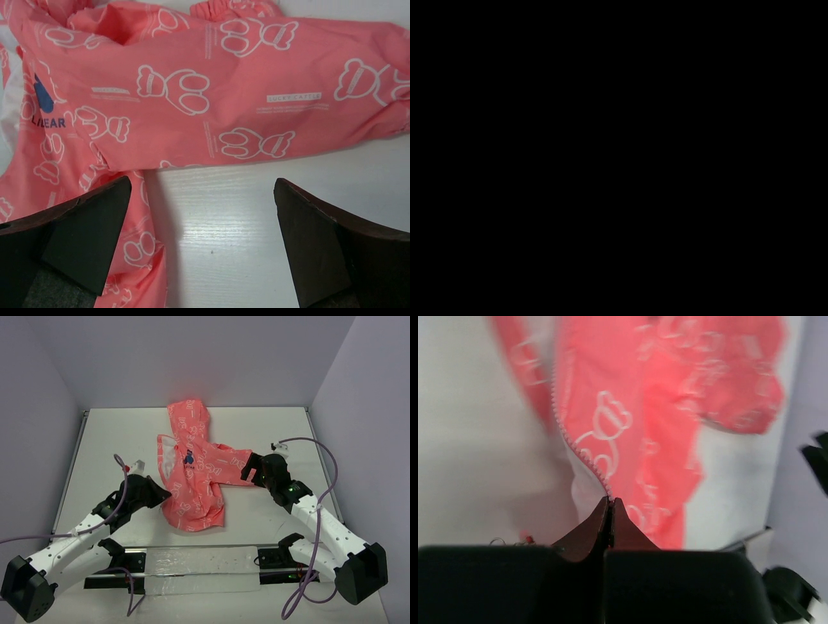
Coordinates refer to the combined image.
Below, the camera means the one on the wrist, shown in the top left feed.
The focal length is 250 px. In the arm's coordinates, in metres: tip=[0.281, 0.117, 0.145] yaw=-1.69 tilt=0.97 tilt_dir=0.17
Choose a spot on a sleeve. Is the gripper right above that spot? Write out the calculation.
Sleeve: pixel (256, 97)
Spot straight below the gripper: (254, 174)
Gap right in the picture ≈ 0.018 m
Gap up in the picture ≈ 0.068 m
Picture right, in the arm's axes = (cos(yaw), sin(yaw)) = (cos(-1.69), sin(-1.69)) = (-0.119, -0.993)
Picture up, in the arm's axes = (-sin(yaw), cos(yaw)) = (0.993, -0.119)
Move = gap right * picture right + gap up * picture up = 0.018 * (-0.119, -0.993) + 0.068 * (0.993, -0.119) = (0.065, -0.026) m
New position = tip + move = (0.281, 0.117) + (0.065, -0.026) = (0.346, 0.091) m
Length of the move = sqrt(0.065^2 + (-0.026)^2) = 0.070 m
Lined up (within 0.02 m)? 0.070 >= 0.02, so no
